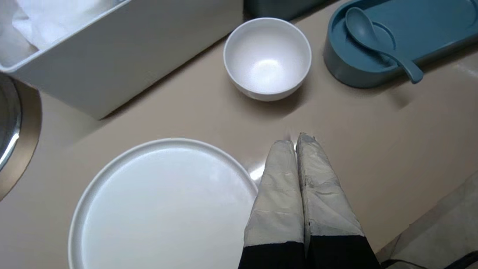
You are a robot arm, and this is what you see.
In this photo, the way the round white plate located at 161,217 must go, left or right, to reach the small white bowl located at 267,51 is right.
Looking at the image, the small white bowl located at 267,51 is positioned relative to the round white plate located at 161,217 in this vertical direction: up.
